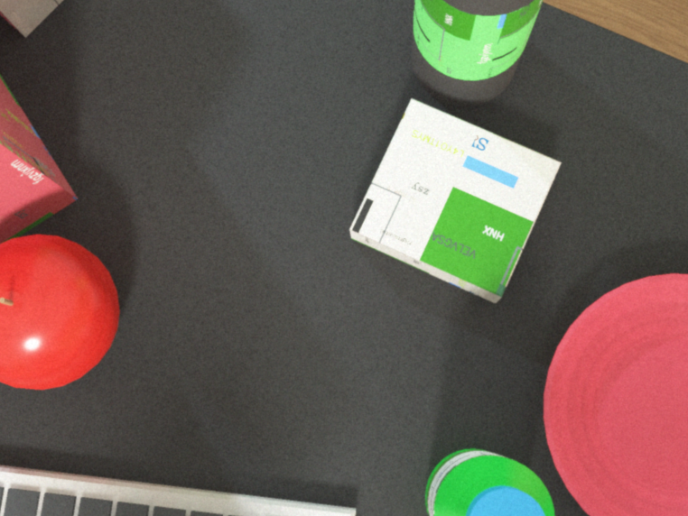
1. Give me the depth of point 620,382.
(A) 1.03 m (B) 0.47 m (C) 1.53 m (D) 0.69 m
(B)
2. how far is the box at 454,200 from point 353,174 in real life
(A) 0.06 m (B) 0.14 m
(A)
3. Work out how far the box at 454,200 is from the camera's viewpoint.
(A) 0.26 m (B) 0.46 m
(B)
